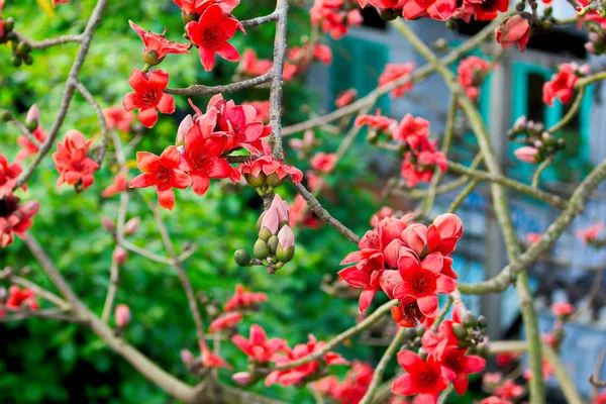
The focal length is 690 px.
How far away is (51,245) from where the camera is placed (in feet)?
8.86

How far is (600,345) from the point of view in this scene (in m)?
5.41

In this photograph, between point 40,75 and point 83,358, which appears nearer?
point 83,358

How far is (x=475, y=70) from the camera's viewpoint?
2273mm

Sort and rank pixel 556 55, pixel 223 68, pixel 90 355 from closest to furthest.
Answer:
pixel 90 355
pixel 223 68
pixel 556 55

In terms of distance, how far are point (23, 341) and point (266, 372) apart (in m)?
1.79

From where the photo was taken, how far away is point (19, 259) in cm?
267

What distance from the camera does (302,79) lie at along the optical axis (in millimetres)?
5297

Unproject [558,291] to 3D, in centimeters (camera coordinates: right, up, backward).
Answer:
(200, -70, -543)

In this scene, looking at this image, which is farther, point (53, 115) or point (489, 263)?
point (489, 263)

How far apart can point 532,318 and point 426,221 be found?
1.00 feet

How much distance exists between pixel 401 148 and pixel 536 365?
55 centimetres

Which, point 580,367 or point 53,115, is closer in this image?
point 53,115

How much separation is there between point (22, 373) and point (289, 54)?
1676 millimetres

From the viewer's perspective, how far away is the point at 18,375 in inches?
106

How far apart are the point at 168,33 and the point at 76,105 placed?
1.14 meters

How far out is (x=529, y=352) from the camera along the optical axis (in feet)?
4.93

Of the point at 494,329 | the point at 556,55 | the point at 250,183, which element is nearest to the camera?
the point at 250,183

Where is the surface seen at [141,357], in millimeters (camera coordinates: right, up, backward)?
(-404, -388, -1733)

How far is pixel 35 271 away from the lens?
2.63 metres

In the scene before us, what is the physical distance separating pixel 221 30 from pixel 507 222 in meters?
0.98

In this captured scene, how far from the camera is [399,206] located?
19.1ft

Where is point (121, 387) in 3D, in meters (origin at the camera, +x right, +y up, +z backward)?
(-0.73, -0.75, -2.80)
